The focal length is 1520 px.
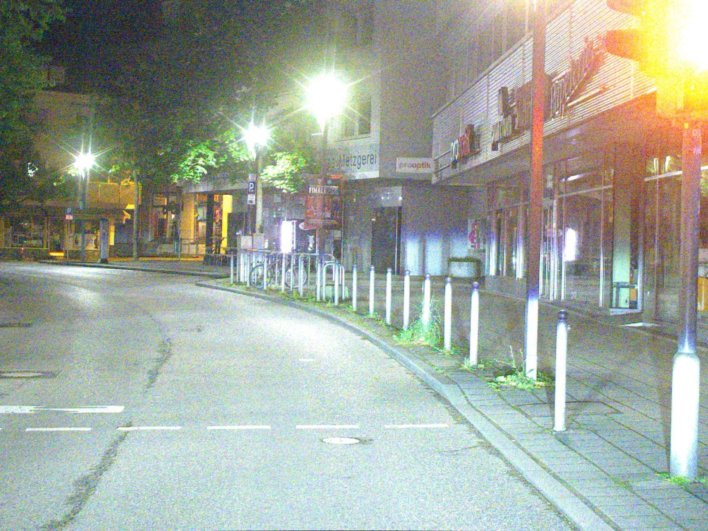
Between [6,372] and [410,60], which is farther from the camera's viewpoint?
[410,60]

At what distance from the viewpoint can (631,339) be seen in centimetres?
2122

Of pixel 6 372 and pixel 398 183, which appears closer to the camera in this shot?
pixel 6 372

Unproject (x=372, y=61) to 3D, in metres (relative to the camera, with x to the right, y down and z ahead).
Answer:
(0.63, -6.98, 52.17)

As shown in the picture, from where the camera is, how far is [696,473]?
891 cm

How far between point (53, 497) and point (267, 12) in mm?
41308

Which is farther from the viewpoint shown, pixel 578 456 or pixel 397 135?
pixel 397 135

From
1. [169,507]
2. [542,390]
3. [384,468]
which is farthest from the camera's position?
[542,390]

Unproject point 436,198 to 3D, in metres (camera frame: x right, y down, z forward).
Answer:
(2.79, -2.28, 51.51)

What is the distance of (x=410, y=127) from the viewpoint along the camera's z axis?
50753 mm

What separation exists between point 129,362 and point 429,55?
34.4 metres

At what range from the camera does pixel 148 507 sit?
8.65 m

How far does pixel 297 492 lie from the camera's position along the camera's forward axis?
30.3 ft

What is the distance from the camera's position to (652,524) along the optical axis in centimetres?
790

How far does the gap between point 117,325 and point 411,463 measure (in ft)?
50.9

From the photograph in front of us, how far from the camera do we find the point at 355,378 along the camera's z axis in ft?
53.6

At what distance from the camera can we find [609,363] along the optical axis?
17311 millimetres

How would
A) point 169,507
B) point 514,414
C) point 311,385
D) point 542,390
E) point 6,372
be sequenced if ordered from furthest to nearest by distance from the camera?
point 6,372 > point 311,385 > point 542,390 > point 514,414 > point 169,507

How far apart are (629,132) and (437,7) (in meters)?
27.7

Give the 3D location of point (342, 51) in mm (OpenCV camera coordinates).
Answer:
(-401, -7647, 54453)

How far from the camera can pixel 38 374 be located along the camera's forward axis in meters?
16.6

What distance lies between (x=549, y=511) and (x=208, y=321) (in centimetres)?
1857

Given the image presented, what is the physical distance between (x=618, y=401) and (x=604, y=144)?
14051mm
